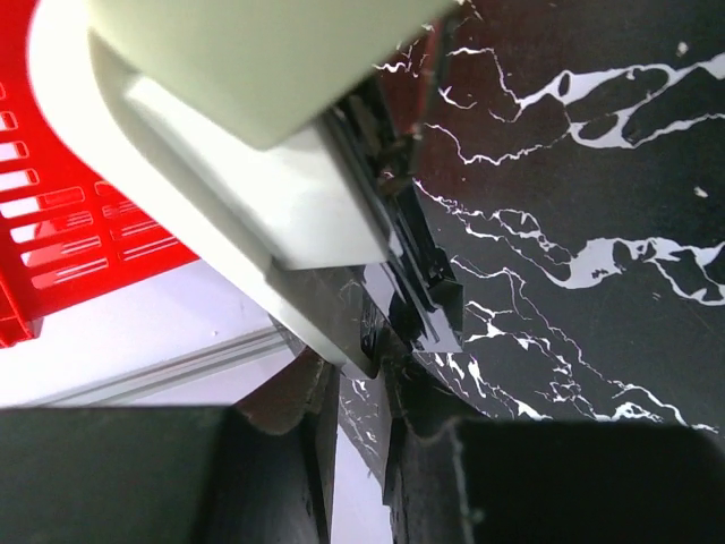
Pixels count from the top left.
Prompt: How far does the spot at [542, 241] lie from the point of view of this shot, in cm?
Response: 17.9

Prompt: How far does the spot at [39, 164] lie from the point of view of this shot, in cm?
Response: 24.9

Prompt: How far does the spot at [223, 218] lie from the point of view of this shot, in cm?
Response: 6.3

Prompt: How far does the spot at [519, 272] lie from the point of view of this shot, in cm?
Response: 19.5

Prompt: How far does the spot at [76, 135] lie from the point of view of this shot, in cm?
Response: 5.0

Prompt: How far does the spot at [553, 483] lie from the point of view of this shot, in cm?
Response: 3.0

